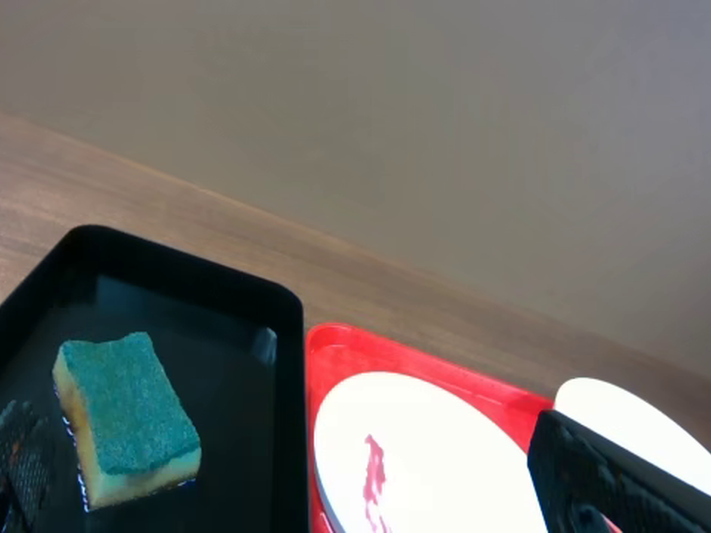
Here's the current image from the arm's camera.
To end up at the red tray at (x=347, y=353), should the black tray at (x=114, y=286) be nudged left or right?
right
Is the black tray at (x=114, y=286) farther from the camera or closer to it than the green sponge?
farther
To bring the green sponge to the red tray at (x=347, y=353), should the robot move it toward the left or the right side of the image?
right
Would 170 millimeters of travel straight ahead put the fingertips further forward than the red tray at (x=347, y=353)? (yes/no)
no
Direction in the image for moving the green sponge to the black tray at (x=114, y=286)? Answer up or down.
up
